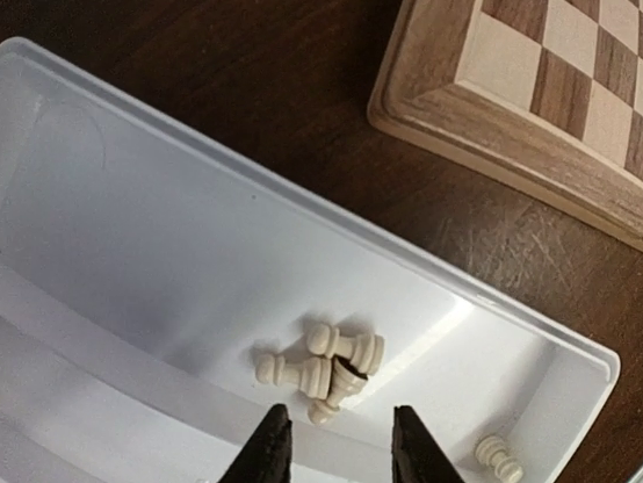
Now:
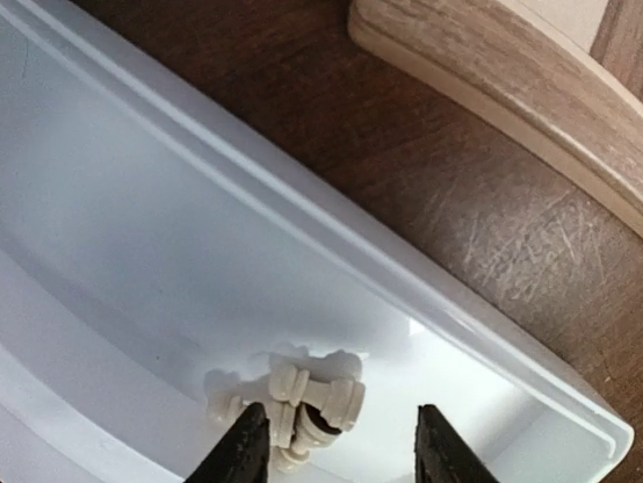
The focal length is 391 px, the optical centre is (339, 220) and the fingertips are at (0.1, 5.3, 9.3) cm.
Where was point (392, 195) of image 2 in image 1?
[414, 229]
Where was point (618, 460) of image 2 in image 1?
[614, 379]
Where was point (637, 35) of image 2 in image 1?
[559, 88]
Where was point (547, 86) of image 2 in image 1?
[506, 138]
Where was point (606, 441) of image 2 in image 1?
[601, 366]
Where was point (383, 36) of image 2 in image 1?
[402, 124]
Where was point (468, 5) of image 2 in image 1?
[452, 96]
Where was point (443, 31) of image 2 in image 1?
[440, 116]
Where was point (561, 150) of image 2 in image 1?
[521, 177]
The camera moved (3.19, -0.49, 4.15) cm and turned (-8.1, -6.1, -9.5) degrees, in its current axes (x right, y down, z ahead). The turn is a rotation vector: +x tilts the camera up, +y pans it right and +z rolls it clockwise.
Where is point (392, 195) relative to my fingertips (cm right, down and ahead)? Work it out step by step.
In image 1: (414, 229)
Lens distortion: small
Corrected for the turn = (414, 229) rotated by (8.1, 6.1, 9.5) degrees = (461, 189)
Shift in x = 461 - 392 = 69 px
Pixels from centre = 461 - 339 = 122 px
Depth = (focal length · move right - pixels from centre · move ahead) / shift = (391 · 3.19 - 122 · 4.15) / 69 = (1247.29 - 506.3) / 69 = 740.99 / 69 = 10.7 cm
Right of the camera = (x - centre x) · depth / focal length = (392 - 339) · 10.7 / 391 = 1.5 cm
Down from the camera = (y - centre y) · depth / focal length = (195 - 220) · 10.7 / 391 = -0.7 cm
From the fingertips = (right, down, depth) - fingertips = (1.5, -0.7, 10.7) - (0.1, 5.3, 9.3) = (1.4, -6.0, 1.4) cm
If I closed now, would that point be between the fingertips? no
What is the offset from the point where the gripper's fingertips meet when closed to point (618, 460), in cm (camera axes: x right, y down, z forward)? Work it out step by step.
In image 1: (614, 379)
Lens distortion: too large to triangulate
Depth by eye ≈ 8.6 cm
Right of the camera ≈ 8.8 cm
Down from the camera ≈ 7.6 cm
From the fingertips = (right, down, depth) - fingertips = (8.8, 7.6, 8.6) - (0.1, 5.3, 9.3) = (8.7, 2.3, -0.7) cm
If I closed now, would that point be between the fingertips? no
